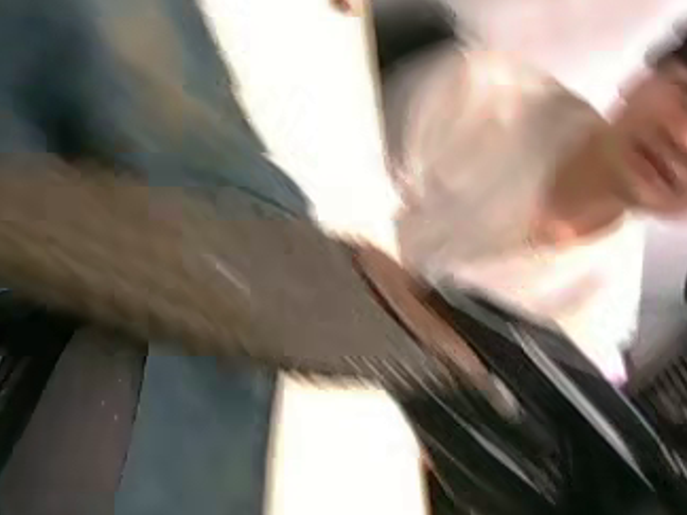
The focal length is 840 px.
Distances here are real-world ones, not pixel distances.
The spot at (24, 7) is how far from the spot at (83, 96)? Answer: 0.031 meters
Measured from the camera, is the spot at (499, 85) farther than the spot at (83, 96)? (yes/no) Answer: yes
The spot at (34, 348) is how far from the camera? Answer: 0.070 meters
